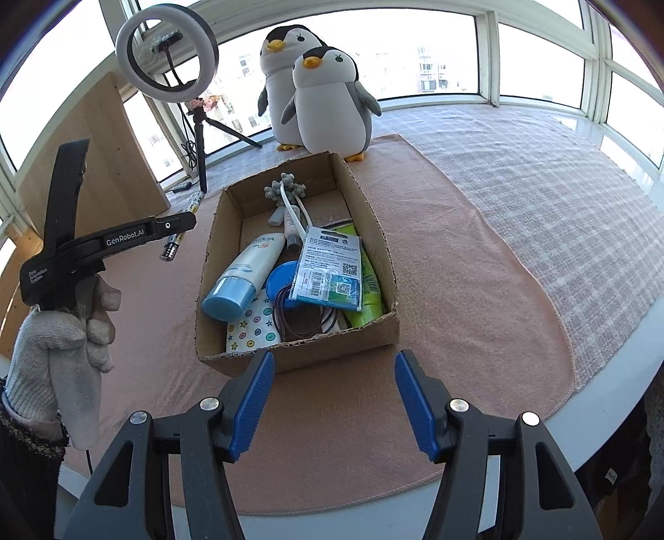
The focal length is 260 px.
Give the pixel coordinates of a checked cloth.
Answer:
[540, 166]

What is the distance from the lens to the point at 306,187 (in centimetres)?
35.1

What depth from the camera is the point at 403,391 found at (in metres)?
0.099

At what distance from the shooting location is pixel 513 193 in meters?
0.296

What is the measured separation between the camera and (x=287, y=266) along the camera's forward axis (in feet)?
0.773

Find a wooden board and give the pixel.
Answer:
(108,158)

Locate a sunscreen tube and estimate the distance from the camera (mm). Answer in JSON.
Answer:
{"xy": [245, 274], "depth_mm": 220}

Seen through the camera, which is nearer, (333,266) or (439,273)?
(333,266)

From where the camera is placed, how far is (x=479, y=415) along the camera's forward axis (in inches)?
2.60

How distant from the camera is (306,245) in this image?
0.791 feet

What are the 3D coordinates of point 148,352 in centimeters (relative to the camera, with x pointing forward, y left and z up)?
(27.5, 25.1, -8.7)

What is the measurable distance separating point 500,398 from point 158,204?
0.711 meters

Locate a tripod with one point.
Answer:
(166,62)

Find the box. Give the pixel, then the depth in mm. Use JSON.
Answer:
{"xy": [299, 353], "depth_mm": 182}

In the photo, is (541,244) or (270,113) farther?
(270,113)

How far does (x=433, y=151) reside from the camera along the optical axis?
39.0 centimetres

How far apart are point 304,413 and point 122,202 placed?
64.7 cm

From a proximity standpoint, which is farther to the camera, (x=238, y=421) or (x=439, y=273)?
(x=439, y=273)

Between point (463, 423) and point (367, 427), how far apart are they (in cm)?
14.1

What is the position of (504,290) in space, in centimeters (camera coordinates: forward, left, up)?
(22.0, -17.5, -0.3)

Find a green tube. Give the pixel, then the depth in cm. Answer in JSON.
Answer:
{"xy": [367, 291], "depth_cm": 22.0}

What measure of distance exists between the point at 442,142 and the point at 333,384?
46.6 centimetres

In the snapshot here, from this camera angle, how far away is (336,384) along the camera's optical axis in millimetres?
211
